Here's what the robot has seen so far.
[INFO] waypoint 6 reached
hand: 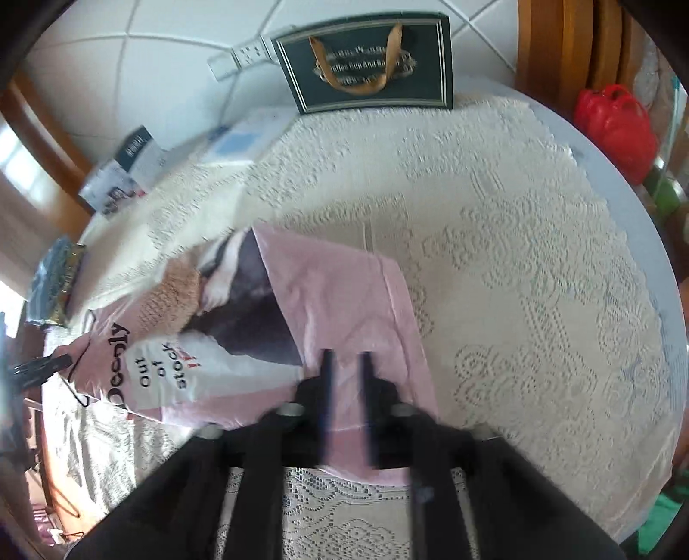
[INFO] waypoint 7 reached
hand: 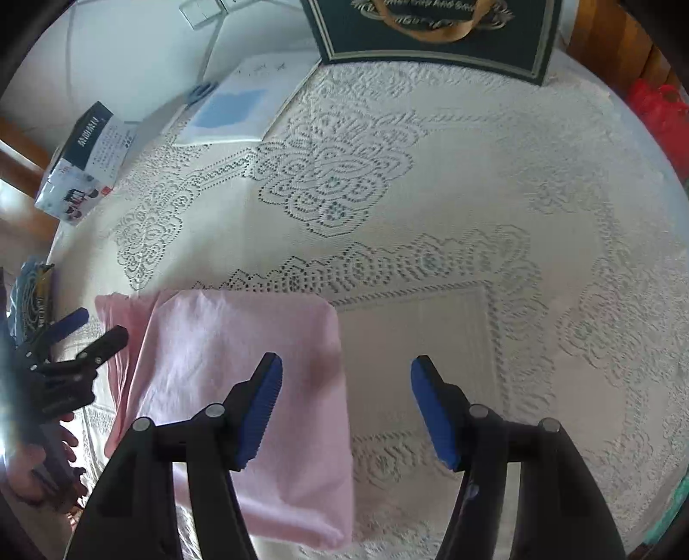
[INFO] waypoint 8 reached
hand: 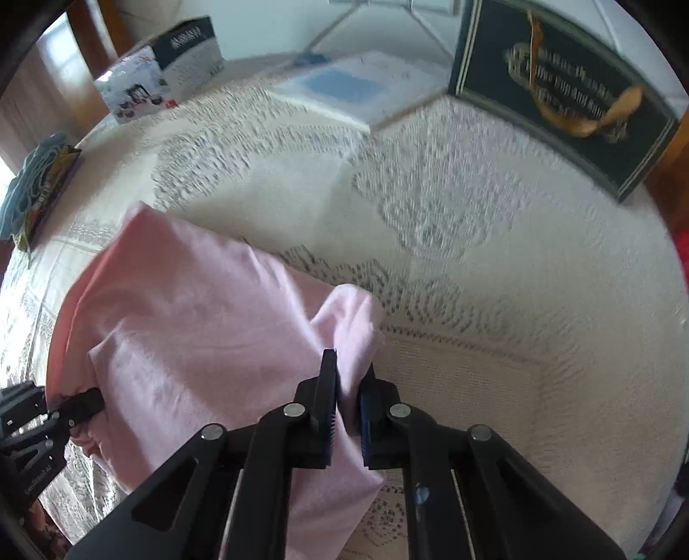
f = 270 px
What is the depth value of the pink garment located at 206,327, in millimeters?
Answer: ~135 mm
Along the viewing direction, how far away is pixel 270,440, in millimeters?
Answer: ~62 mm
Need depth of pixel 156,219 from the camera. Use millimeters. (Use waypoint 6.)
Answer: ~390 mm
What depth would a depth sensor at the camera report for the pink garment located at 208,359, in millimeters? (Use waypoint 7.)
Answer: ~147 mm
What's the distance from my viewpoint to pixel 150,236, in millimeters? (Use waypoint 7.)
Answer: ~235 mm
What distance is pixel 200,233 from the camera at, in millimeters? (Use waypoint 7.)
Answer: ~215 mm
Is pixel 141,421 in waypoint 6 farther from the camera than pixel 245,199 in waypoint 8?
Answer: yes
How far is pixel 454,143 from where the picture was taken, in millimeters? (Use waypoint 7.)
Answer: ~180 mm
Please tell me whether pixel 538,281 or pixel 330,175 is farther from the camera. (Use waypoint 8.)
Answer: pixel 330,175
